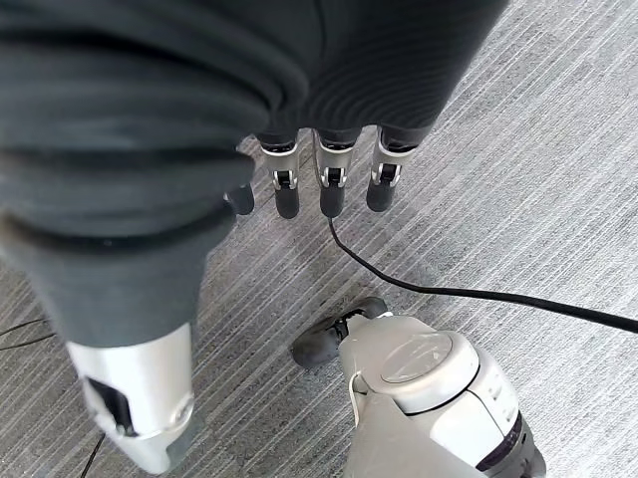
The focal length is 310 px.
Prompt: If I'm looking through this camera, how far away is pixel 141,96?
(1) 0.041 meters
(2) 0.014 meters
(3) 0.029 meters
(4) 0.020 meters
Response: 1

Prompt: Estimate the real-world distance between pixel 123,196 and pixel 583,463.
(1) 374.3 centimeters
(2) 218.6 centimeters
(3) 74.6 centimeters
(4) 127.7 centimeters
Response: 3

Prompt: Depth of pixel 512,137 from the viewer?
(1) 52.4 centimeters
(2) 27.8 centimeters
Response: 1

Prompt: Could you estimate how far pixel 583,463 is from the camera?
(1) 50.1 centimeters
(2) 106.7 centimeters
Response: 1

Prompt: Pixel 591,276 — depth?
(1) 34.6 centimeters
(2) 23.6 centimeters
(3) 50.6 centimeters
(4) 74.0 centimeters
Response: 3

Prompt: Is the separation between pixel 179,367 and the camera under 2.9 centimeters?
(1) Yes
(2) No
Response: 2

